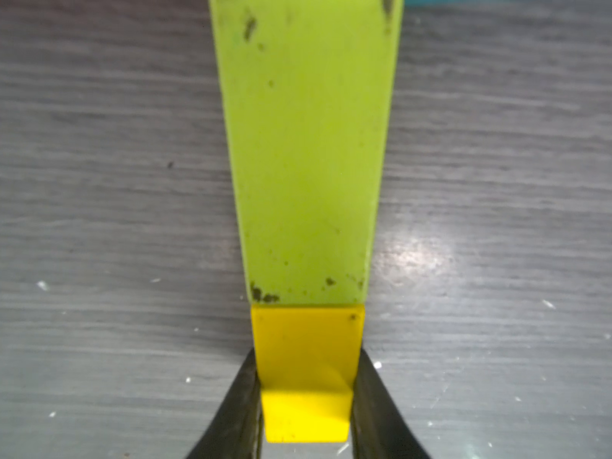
[INFO] the surface at x=574, y=300–the surface at x=466, y=423 distance: 6.8 cm
[INFO] range to the surface at x=503, y=357: 9.6 cm
[INFO] sensor-to-surface at x=260, y=319 distance: 6.9 cm
[INFO] additional distance the surface at x=466, y=423 beyond the surface at x=297, y=417: 2.8 cm
[INFO] closer to camera (the surface at x=558, y=357 vs the surface at x=114, y=249): The surface at x=114, y=249
[INFO] measured depth of the surface at x=574, y=300: 8.4 cm
